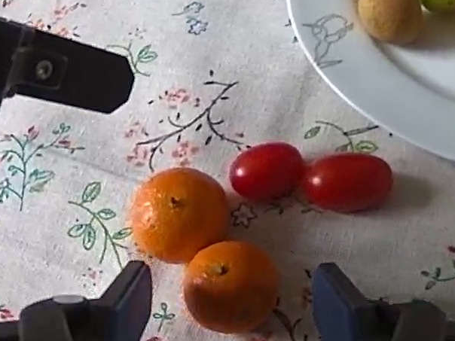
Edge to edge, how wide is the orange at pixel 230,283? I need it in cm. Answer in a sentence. The orange at pixel 230,283 is roughly 2.9 centimeters across.
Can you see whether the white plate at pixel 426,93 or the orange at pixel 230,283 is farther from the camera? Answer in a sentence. Of the pair the white plate at pixel 426,93 and the orange at pixel 230,283, the one farther out is the white plate.
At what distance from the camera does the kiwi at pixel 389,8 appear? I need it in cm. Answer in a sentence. From the viewpoint of this photo, the kiwi at pixel 389,8 is 21.4 centimeters away.
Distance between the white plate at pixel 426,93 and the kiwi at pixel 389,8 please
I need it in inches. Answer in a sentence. The distance separating the white plate at pixel 426,93 and the kiwi at pixel 389,8 is roughly 1.5 inches.
